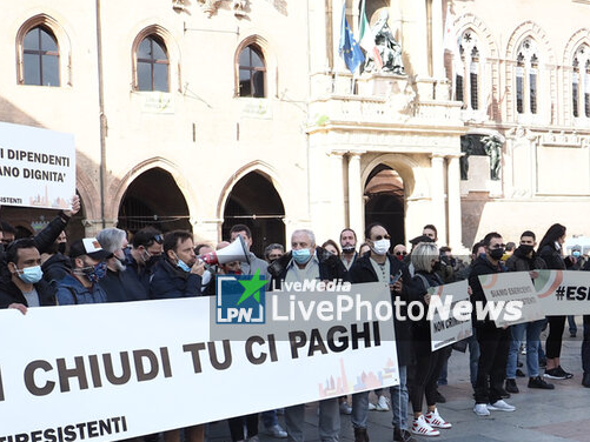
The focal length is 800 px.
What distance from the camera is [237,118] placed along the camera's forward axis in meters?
24.9

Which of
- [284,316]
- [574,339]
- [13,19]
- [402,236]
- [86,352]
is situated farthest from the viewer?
[402,236]

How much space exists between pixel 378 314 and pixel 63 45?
59.4 ft

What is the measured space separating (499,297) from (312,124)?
16.5 m

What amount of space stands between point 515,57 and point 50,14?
53.6 ft

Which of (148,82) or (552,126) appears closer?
(148,82)

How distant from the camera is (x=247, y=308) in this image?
6938 millimetres

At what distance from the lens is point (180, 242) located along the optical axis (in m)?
7.26

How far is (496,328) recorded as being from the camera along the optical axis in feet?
31.0

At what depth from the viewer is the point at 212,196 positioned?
24381 millimetres

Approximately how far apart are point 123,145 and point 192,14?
450 centimetres

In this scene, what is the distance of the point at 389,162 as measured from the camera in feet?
87.8

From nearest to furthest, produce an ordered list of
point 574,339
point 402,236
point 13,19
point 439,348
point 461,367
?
point 439,348
point 461,367
point 574,339
point 13,19
point 402,236

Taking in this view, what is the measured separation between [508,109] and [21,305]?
25.9 meters

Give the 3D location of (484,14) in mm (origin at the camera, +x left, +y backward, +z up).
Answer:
(-6852, -29167, 7408)

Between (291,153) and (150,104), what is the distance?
466cm

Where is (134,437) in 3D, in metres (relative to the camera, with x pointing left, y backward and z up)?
(1.36, -6.70, -1.85)

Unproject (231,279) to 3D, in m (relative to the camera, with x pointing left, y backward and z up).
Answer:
(0.54, -6.82, -0.50)

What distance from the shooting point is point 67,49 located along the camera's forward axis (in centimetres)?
2329

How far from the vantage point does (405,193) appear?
27.5 meters

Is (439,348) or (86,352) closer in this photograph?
(86,352)

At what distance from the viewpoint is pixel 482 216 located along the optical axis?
2861cm
